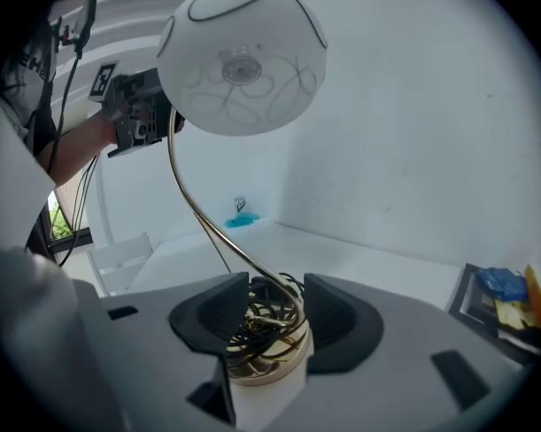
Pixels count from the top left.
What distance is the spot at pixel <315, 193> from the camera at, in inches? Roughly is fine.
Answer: Approximately 17 in.
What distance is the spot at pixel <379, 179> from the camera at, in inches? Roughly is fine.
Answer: Approximately 10 in.
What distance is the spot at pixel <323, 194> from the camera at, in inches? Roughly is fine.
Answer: Approximately 16 in.
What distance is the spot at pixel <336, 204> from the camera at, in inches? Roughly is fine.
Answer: Approximately 15 in.
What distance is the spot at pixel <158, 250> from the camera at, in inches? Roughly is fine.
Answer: Approximately 20 in.
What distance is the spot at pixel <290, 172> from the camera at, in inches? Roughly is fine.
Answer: Approximately 20 in.
